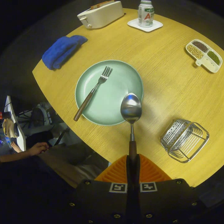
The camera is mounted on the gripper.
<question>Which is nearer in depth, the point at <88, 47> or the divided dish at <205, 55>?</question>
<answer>The divided dish at <205, 55>.</answer>
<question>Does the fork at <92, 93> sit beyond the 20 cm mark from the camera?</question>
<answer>Yes.</answer>
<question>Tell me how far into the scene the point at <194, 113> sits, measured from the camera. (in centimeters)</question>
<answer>23.7 cm.</answer>
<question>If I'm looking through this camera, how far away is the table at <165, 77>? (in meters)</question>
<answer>0.264 m.</answer>
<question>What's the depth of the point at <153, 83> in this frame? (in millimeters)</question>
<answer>274 mm.</answer>
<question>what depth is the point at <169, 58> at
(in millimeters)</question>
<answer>257 mm.</answer>
